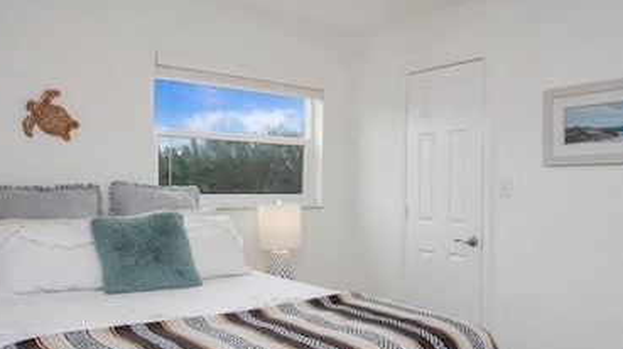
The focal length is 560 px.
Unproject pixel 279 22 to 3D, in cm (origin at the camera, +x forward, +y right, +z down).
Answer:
(394, -23, -106)

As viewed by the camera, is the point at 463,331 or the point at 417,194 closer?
the point at 463,331

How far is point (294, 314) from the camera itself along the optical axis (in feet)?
6.76

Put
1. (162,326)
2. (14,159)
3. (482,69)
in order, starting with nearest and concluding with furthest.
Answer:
1. (162,326)
2. (14,159)
3. (482,69)

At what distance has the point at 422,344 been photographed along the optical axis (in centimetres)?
180

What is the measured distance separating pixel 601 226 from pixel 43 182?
293 cm

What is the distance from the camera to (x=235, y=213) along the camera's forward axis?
3.72m

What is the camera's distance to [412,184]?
3.88 m

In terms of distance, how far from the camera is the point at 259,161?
12.9 ft

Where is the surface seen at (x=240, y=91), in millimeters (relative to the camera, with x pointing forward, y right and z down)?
(3848, -486, -563)

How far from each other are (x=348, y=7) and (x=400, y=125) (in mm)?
884

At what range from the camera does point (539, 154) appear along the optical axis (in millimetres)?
3181

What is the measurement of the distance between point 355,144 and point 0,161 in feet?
8.03

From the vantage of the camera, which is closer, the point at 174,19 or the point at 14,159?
the point at 14,159

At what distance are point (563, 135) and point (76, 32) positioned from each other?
2721 millimetres

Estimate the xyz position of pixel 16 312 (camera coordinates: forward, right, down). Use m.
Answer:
(1.97, -1.06, 0.50)

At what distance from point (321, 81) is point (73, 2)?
1777 millimetres

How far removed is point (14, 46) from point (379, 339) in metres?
2.41

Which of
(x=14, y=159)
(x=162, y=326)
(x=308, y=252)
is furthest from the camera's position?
(x=308, y=252)

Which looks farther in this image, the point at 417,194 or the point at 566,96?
the point at 417,194

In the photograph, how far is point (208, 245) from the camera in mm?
2806

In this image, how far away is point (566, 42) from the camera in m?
3.07

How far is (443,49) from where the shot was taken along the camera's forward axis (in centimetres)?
369
